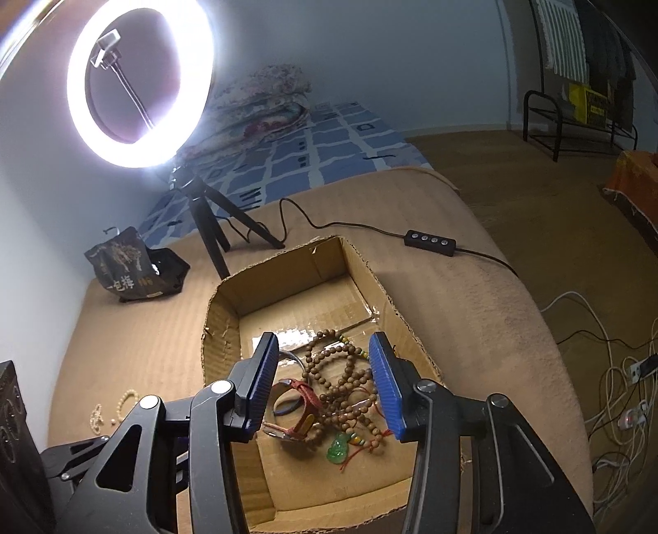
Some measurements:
Measured from the camera, the black printed pouch at (131, 267) is 14.7 inches away.
The distance from the camera to the point at (448, 131) is 53.2 inches.
The camera sees the point at (170, 209) at a depth of 30.4 inches.
Between the point at (187, 335) and the point at (383, 169), the one that comes first in depth is the point at (187, 335).
As for the point at (515, 330) and the point at (253, 153), the farther away is the point at (253, 153).
